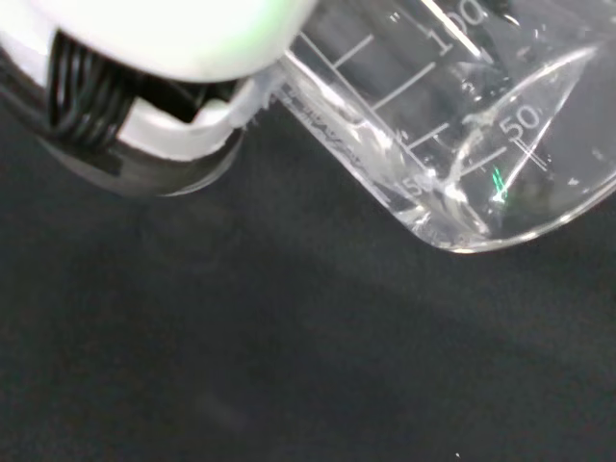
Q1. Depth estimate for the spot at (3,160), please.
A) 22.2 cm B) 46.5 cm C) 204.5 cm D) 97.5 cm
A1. A) 22.2 cm

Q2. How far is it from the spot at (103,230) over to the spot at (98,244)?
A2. 0.6 cm

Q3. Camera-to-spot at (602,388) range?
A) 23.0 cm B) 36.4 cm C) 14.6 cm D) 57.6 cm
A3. A) 23.0 cm

